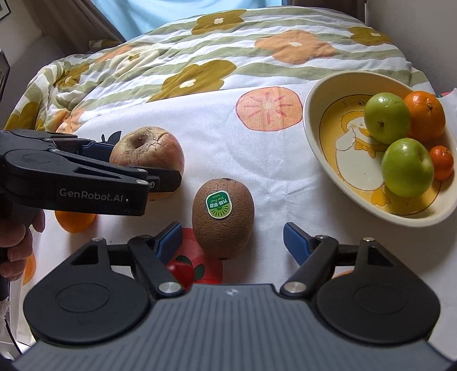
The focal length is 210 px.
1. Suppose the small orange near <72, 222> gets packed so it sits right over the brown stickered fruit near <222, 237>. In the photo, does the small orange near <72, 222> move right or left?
right
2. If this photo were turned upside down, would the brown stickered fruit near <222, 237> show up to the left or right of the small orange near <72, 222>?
left
